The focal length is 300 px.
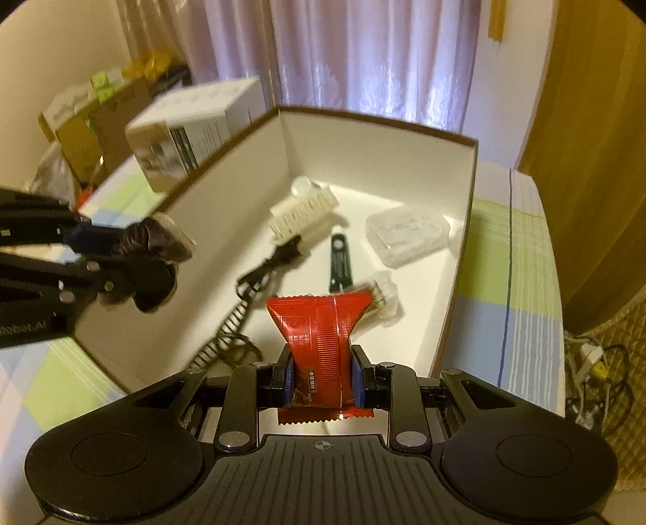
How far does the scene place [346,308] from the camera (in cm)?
13.2

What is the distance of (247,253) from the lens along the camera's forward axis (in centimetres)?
34.7

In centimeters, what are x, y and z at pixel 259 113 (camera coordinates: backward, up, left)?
(-40.9, 25.7, 9.5)

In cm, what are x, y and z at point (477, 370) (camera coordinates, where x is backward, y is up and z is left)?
(-24.6, -8.2, -14.4)

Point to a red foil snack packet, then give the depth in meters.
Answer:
(318, 323), 0.128 meters

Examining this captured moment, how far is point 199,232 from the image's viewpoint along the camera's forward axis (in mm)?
291

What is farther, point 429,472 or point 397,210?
point 397,210

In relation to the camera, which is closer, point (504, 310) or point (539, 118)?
point (504, 310)

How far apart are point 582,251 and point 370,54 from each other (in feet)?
3.577

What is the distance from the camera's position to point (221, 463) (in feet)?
0.159

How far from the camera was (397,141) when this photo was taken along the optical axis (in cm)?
30.8

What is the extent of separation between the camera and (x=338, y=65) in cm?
109.1

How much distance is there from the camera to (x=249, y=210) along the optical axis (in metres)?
0.364

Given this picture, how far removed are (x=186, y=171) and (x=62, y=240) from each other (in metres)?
0.309

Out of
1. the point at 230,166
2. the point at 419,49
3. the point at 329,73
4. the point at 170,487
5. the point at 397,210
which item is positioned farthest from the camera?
the point at 329,73

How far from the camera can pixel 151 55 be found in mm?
1068

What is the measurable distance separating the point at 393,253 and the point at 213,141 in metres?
0.267

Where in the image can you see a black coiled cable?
(250,299)

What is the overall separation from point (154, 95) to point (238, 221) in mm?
1268
